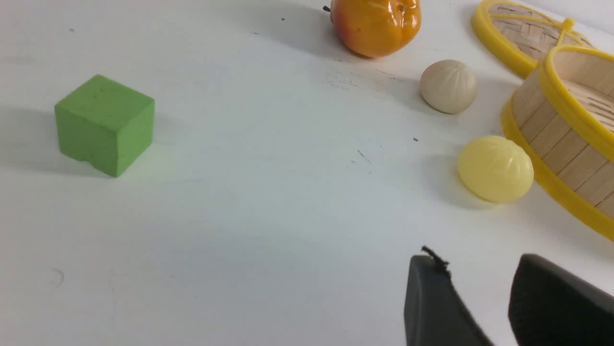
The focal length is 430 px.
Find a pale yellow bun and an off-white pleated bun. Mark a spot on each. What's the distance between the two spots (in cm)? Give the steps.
Pale yellow bun: pixel (495, 168), depth ≈ 30.9 cm
Off-white pleated bun: pixel (449, 87), depth ≈ 37.8 cm
Gap across the image ≈ 7.3 cm
Depth gap = 37.8 - 30.9 = 6.9 cm
Distance = √(gap across the image² + depth gap²) = √(7.3² + 6.9²) = 10.0 cm
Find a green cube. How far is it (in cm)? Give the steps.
Position in the image: (106, 124)
Edges: (57, 103), (149, 145)
Size in pixels = √((149 - 57)² + (145 - 103)²) = 101 px
True size ≈ 5.4 cm
Depth = focal length × true size / size in pixels = 430 × 5.4 / 101 = 23.0 cm
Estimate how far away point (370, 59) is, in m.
0.425
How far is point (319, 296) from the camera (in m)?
0.230
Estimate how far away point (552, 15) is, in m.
0.736
